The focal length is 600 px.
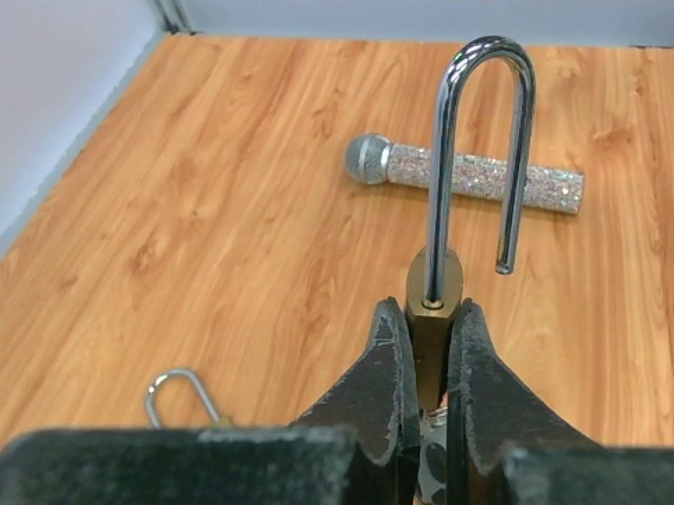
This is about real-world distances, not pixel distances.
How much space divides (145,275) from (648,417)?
0.46 metres

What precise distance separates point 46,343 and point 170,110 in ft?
1.02

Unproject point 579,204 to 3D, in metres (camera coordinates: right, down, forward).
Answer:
(0.220, -0.044, 0.519)

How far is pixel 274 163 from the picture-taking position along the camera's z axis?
0.67 m

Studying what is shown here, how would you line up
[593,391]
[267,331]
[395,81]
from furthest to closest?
[395,81] > [267,331] > [593,391]

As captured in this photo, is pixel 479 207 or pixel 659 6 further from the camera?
pixel 659 6

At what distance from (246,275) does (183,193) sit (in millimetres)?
141

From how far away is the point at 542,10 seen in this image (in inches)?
28.88

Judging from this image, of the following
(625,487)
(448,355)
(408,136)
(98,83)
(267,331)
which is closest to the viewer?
(625,487)

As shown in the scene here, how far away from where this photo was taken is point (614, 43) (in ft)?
2.43

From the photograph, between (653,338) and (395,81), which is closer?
(653,338)

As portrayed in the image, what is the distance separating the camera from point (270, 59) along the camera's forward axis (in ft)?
2.58

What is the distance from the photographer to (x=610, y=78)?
639mm

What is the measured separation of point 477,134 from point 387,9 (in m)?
0.28

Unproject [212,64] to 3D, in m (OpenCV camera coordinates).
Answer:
(-0.154, -0.240, 0.803)

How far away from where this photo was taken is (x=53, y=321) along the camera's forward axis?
23.53 inches

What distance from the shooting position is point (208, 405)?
0.50 m

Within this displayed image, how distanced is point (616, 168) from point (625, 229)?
0.08 m

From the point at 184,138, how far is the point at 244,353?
304 millimetres

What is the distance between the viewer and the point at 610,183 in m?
0.55

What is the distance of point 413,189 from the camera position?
60.1cm

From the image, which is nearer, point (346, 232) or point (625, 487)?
point (625, 487)

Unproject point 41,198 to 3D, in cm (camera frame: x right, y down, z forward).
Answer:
(-31.5, -5.9, 71.3)
